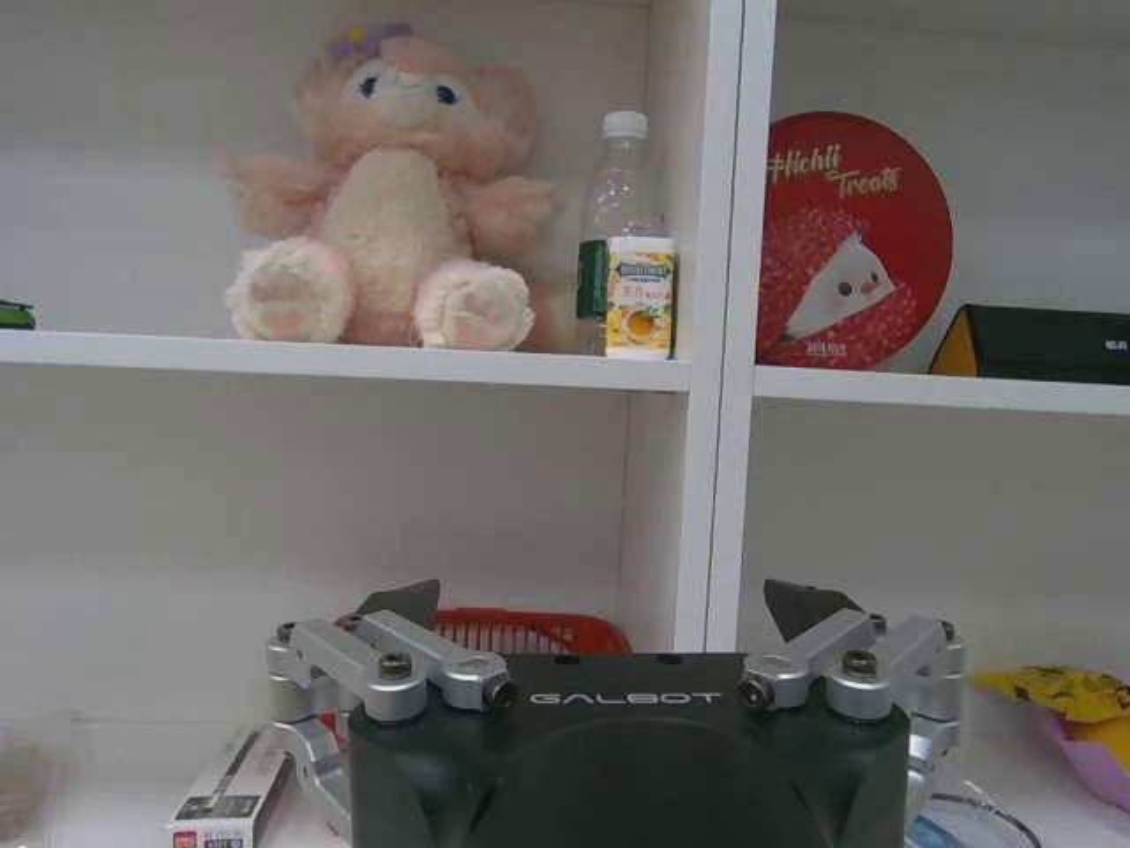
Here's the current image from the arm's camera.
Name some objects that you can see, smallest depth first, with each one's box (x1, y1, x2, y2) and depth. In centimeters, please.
1. white box: [166, 724, 286, 848]; 49.0 cm
2. clear plastic bottle: [576, 111, 666, 355]; 49.3 cm
3. green object: [576, 240, 607, 320]; 49.3 cm
4. pink plush toy: [226, 26, 553, 350]; 50.6 cm
5. purple plastic bowl: [1040, 710, 1130, 811]; 56.8 cm
6. black box: [930, 304, 1130, 385]; 57.1 cm
7. yellow snack bag: [975, 666, 1130, 724]; 60.0 cm
8. red plastic basket: [436, 608, 632, 655]; 64.2 cm

